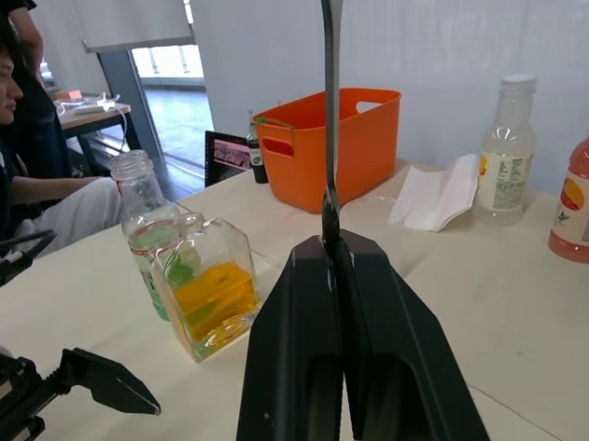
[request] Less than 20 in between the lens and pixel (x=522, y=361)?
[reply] Yep
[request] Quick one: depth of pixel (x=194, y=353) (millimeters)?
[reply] Around 362 mm.
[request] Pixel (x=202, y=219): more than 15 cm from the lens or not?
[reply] Yep
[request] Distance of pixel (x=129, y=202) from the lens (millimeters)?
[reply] 362 mm.
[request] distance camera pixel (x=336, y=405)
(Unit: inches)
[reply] It's about 2.4 in away.
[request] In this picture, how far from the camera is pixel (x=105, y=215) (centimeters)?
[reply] It's about 110.6 cm away.
